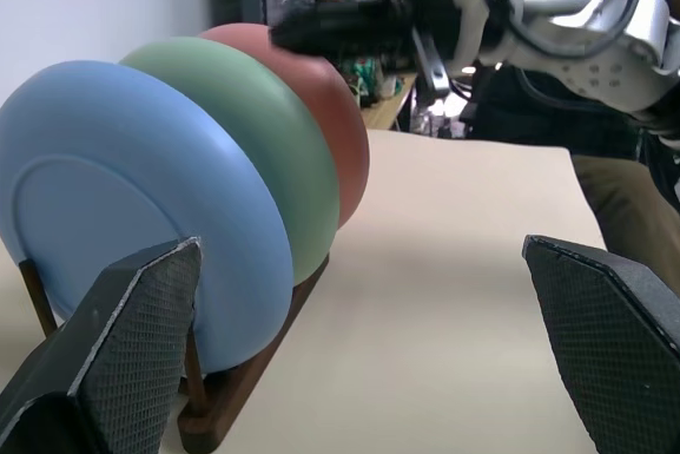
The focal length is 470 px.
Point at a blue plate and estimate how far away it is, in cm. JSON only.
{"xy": [106, 168], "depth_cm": 20.5}
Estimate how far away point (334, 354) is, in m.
0.314
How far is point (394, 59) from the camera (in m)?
0.277
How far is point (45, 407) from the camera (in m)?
0.055
